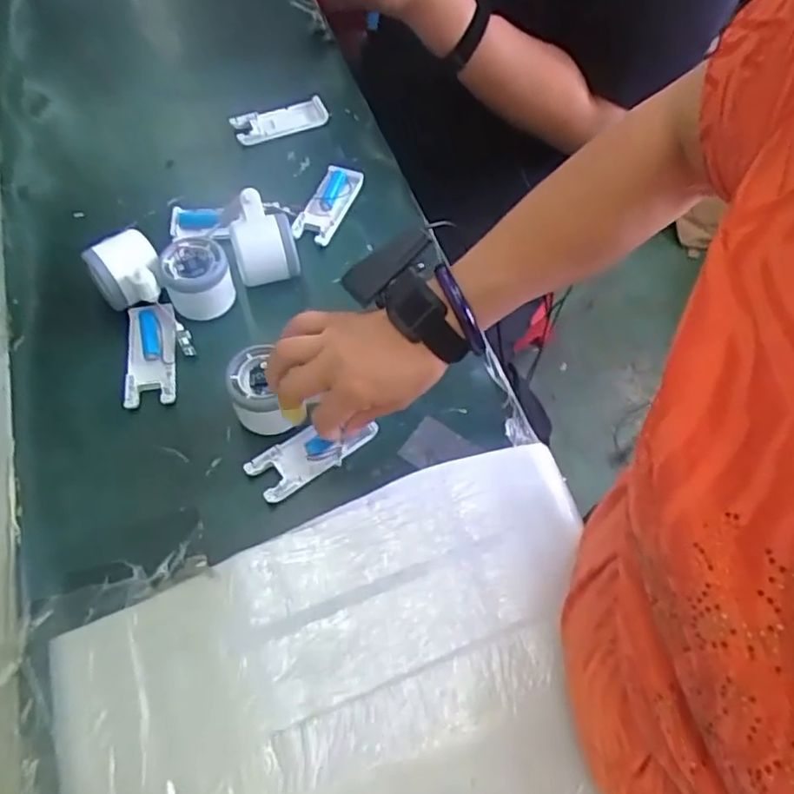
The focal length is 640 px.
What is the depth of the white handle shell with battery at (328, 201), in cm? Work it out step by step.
Endpoints: (341, 166), (298, 239)
Real span ≈ 8.6 cm
Apparent span = √((341 − 298)² + (239 − 166)²) = 85 px
Depth = focal length × real span / apparent span = 640 × 8.6 / 85 = 64.8 cm
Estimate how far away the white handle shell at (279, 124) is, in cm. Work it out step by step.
Endpoints: (235, 134), (327, 109)
Real span ≈ 10.6 cm
Apparent span = √((327 − 235)² + (134 − 109)²) = 95 px
Depth = focal length × real span / apparent span = 640 × 10.6 / 95 = 71.4 cm
